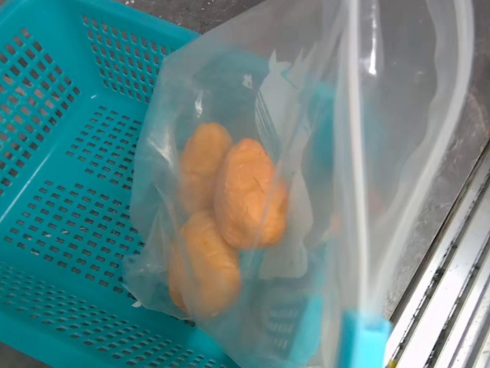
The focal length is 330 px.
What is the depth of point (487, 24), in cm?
48.7
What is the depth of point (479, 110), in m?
0.428
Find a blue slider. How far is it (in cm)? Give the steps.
Pixel: (365, 353)
Opposite edges: (338, 347), (385, 354)
Span in the image = √((385 − 338)² + (354 − 347)²) = 48 px
Actual span ≈ 1.1 cm
Depth = focal length × actual span ÷ span in the image = 330 × 1.1 ÷ 48 = 7.6 cm
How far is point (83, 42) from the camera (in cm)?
33.2
